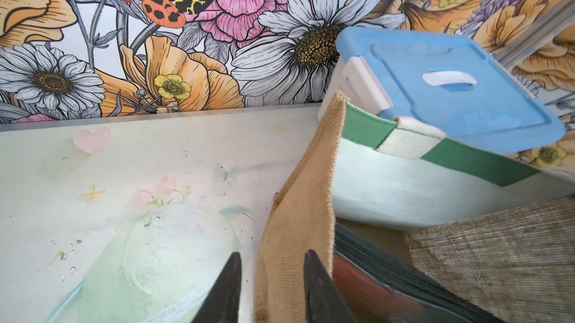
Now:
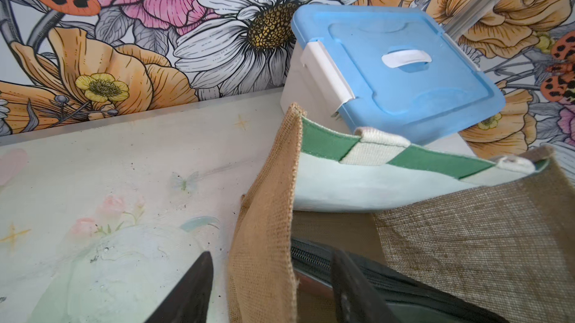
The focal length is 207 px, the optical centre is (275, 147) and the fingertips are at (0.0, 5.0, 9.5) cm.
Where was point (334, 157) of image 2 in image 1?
[371, 144]
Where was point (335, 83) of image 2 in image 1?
[375, 93]
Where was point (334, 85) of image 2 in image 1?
[373, 95]
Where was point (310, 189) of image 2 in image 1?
[345, 183]
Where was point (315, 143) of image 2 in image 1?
[355, 129]
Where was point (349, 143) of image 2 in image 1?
[387, 129]
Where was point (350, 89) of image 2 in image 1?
[389, 99]
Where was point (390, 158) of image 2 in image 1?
[425, 151]
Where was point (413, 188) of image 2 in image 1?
[450, 196]
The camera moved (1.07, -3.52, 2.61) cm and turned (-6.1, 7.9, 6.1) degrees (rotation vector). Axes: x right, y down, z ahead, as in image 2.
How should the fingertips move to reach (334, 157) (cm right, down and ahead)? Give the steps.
Match in image 1: (371, 144)
Lens distortion: small
With the camera's turn undone = (371, 144) rotated by (6.1, -7.9, -6.1) degrees = (337, 114)
Disparity in y = 114 - 157 = -43 px
Pixels from centre = 114 - 147 = -33 px
Depth = (focal length * move down - pixels from centre * move ahead) / disparity = (207 * (-3.52) - (-33) * 2.61) / (-43) = (-728.64 - (-86.13)) / (-43) = -642.51 / (-43) = 14.9 cm
Right of the camera = (x - centre x) * depth / focal length = (334 - 275) * 14.9 / 207 = 4.2 cm
Down from the camera = (y - centre y) * depth / focal length = (157 - 147) * 14.9 / 207 = 0.7 cm
Offset = (right, down, depth) - fingertips = (4.2, 0.7, 14.9) - (0.0, 5.0, 9.5) = (4.2, -4.3, 5.4) cm
If I closed now, would that point be between the fingertips? no
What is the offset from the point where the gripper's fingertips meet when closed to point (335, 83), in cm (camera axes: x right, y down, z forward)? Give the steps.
Match in image 1: (375, 93)
Lens distortion: small
With the camera's turn undone = (375, 93) rotated by (6.1, -7.9, -6.1) degrees = (337, 64)
Disparity in y = 64 - 83 = -19 px
Pixels from centre = 64 - 147 = -83 px
Depth = (focal length * move down - pixels from centre * move ahead) / disparity = (207 * (-3.52) - (-83) * 2.61) / (-19) = (-728.64 - (-216.63)) / (-19) = -512.01 / (-19) = 26.9 cm
Right of the camera ≈ 7.8 cm
Down from the camera ≈ -7.9 cm
Offset = (right, down, depth) - fingertips = (7.8, -7.9, 26.9) - (0.0, 5.0, 9.5) = (7.8, -12.9, 17.4) cm
If I closed now, would that point be between the fingertips? no
